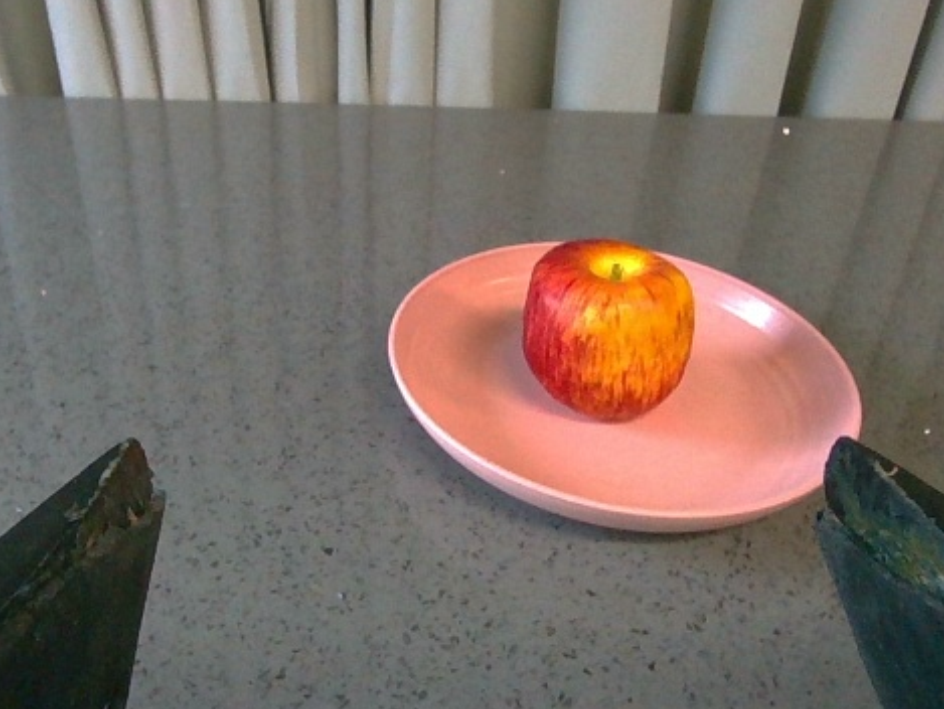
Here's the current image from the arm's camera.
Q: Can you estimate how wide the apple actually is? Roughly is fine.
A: roughly 7 cm
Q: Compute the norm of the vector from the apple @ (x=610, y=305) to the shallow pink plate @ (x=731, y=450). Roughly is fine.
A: Around 8 cm, point to point.
